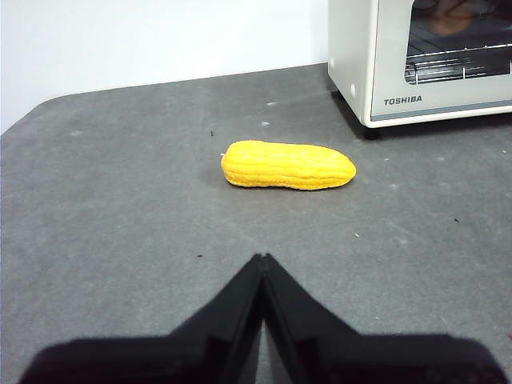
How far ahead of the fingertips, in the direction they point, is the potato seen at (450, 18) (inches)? 11.1 inches
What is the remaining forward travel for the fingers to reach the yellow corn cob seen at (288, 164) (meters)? 0.237 meters
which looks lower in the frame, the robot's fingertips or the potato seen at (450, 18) The robot's fingertips
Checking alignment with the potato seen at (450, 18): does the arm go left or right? Right
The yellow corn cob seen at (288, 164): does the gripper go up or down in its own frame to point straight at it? Down
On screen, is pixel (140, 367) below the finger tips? Yes
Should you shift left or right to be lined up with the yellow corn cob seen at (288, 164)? Right
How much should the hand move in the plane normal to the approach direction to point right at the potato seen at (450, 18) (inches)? Right 7.1 inches / up 4.2 inches
